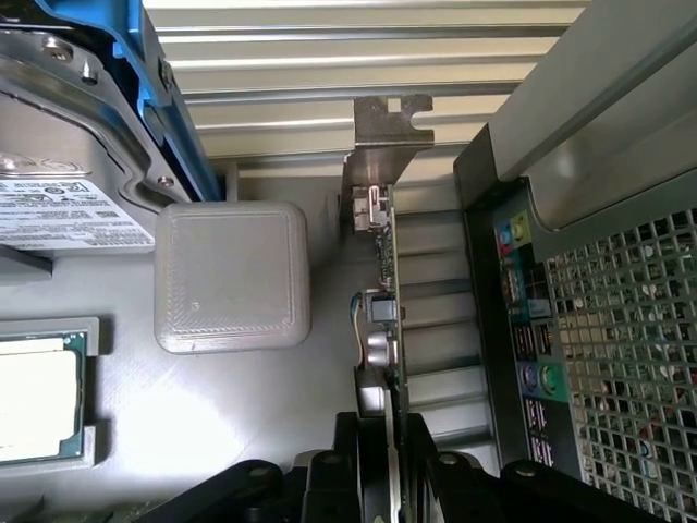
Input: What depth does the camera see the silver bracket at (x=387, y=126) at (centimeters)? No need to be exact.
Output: 10 cm.
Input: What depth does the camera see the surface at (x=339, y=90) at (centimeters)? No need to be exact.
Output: 25 cm.
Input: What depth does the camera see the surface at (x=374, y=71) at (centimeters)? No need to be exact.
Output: 26 cm.
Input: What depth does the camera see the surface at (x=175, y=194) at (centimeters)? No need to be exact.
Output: 14 cm.
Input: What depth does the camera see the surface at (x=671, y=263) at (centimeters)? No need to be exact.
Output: 12 cm.
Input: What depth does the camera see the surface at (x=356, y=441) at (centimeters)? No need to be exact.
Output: 11 cm.
